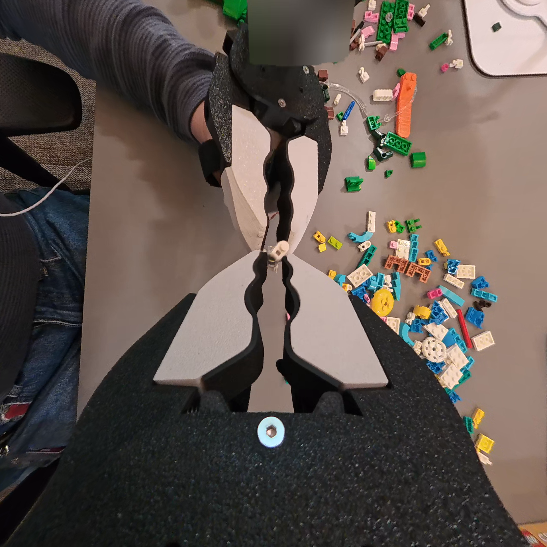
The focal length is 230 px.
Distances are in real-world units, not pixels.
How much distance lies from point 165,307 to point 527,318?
0.433 metres

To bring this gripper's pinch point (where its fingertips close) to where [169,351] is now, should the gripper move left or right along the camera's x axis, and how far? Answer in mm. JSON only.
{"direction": "left", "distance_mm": 32}

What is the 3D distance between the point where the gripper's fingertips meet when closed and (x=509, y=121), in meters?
0.381

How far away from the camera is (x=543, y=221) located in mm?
292

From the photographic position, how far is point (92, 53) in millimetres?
207

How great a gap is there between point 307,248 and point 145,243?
175 mm

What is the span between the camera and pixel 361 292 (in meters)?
0.262

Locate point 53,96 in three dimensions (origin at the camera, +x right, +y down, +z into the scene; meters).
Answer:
(-0.250, -0.201, 0.261)

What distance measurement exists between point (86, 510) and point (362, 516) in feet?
0.154

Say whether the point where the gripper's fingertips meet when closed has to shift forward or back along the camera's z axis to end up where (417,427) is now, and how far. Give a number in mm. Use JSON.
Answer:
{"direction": "back", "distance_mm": 89}

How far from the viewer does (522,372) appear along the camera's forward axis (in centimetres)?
28.3

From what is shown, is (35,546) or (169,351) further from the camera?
(169,351)

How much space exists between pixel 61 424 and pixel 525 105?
763 mm

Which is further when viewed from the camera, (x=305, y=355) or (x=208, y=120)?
(x=208, y=120)

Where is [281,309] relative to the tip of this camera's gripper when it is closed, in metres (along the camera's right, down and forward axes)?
(0.008, 0.050, 0.112)

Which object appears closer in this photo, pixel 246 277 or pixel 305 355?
pixel 305 355

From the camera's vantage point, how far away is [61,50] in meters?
0.218

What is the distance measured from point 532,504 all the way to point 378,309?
0.312m

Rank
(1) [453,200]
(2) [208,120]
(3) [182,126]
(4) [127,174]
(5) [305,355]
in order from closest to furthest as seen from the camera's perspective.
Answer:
(5) [305,355]
(2) [208,120]
(3) [182,126]
(4) [127,174]
(1) [453,200]

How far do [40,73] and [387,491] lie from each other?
0.443 meters

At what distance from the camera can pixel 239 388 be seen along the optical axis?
74 mm

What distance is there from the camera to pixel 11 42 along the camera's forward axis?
0.896 meters

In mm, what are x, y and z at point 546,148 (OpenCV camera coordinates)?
(351, -162, 296)

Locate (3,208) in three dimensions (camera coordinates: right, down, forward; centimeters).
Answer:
(-30.6, -7.4, 26.0)

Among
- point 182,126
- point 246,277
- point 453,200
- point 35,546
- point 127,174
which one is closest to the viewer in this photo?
point 35,546

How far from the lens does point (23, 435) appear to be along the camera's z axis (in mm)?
319

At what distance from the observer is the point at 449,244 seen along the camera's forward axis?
0.279 metres
